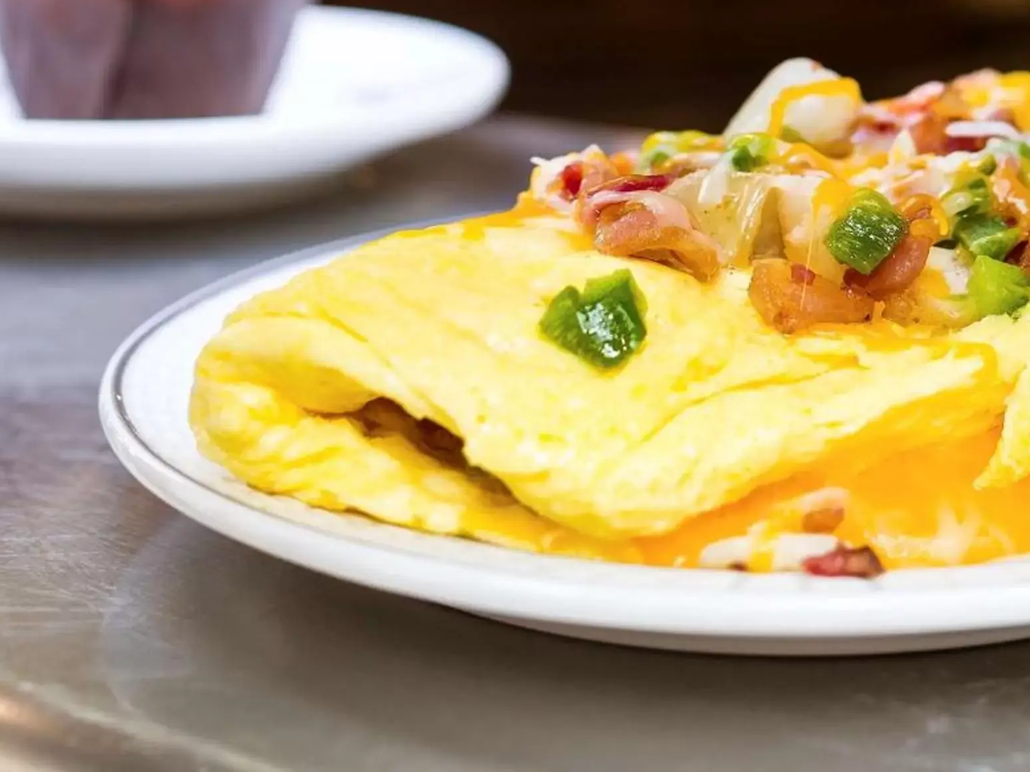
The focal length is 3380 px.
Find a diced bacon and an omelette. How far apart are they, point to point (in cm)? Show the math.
Diced bacon: pixel (804, 297), depth ~ 58.5 cm
Omelette: pixel (770, 345), depth ~ 57.5 cm
Difference across the image ~ 0.9 cm
Depth difference = 58.5 - 57.5 = 1.0 cm
Distance = sqrt(difference across the image**2 + depth difference**2) = sqrt(0.9**2 + 1.0**2) = 1.3 cm
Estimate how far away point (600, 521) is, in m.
0.54
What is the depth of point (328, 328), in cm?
56.9
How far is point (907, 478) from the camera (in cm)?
56.8
